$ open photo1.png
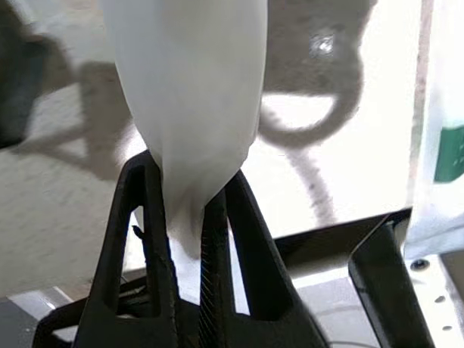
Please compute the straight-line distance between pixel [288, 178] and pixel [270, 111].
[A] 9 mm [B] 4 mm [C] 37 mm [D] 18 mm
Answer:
[C] 37 mm
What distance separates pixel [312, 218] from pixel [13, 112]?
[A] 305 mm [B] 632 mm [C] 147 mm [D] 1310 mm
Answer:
[C] 147 mm
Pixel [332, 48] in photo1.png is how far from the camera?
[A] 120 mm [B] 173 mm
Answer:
[B] 173 mm
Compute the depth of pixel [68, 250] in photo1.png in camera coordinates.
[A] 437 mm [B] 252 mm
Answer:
[B] 252 mm
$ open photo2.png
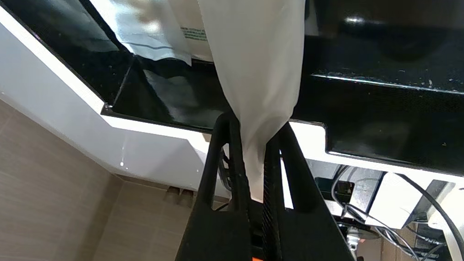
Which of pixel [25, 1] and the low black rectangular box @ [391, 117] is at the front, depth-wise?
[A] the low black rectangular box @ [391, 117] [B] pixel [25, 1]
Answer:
[B] pixel [25, 1]
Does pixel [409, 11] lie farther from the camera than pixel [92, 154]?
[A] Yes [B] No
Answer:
[B] No
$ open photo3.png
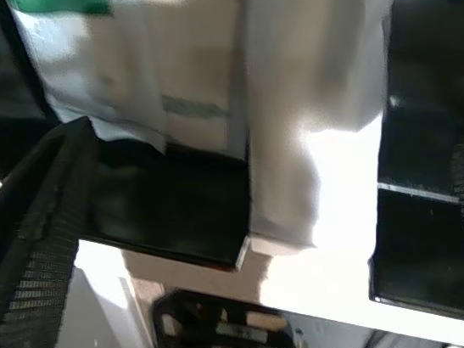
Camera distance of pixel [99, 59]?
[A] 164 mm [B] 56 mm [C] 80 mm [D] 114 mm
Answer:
[A] 164 mm
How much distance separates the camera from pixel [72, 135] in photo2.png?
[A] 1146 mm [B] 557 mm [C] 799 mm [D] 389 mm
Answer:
[A] 1146 mm
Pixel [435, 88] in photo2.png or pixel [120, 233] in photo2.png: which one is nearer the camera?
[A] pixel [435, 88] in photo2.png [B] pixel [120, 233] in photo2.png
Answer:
[A] pixel [435, 88] in photo2.png
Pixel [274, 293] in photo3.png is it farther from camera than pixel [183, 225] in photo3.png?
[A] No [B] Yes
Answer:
[B] Yes
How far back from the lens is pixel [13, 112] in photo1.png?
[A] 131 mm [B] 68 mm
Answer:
[A] 131 mm
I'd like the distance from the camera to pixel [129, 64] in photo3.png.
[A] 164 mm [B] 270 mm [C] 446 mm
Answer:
[A] 164 mm
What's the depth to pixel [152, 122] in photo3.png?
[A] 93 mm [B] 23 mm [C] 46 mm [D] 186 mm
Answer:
[D] 186 mm
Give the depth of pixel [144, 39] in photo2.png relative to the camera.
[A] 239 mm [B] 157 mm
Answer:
[B] 157 mm
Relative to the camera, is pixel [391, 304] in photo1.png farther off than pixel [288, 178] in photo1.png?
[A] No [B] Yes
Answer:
[B] Yes
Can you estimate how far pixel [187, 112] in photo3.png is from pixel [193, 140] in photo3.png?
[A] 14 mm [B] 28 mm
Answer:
[A] 14 mm
